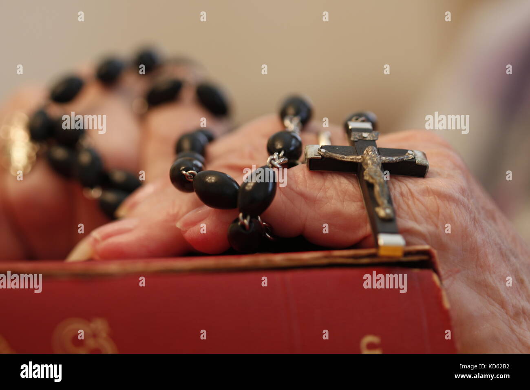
What is the true length of the black rosary bead at [257, 191], not its size in pixels? -> 1.5 centimeters
How wide should I open the fingers to get around the black rosary bead at [257, 191]? -> 1.0 centimeters
At what distance from the camera does the black rosary bead at [257, 191] appear? -> 17.3 centimeters
